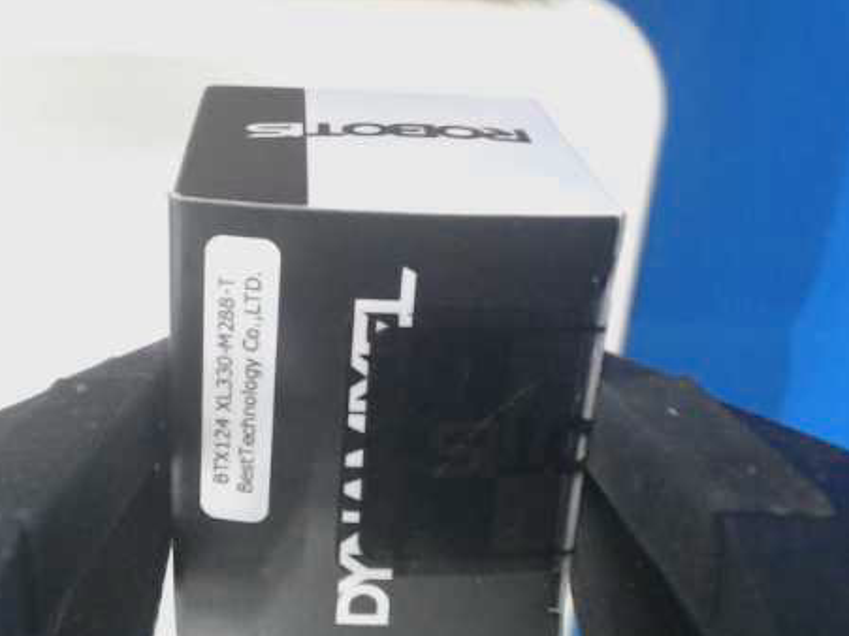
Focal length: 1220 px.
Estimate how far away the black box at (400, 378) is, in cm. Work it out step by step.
True size ≈ 4.3 cm
Edges: (175, 367), (594, 388)
Size in the image = √((594 − 175)² + (388 − 367)²) = 420 px
Distance = focal length × true size ÷ size in the image = 1220 × 4.3 ÷ 420 = 12.5 cm
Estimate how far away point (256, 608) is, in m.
0.137
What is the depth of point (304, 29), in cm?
26.4
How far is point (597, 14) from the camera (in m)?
0.266
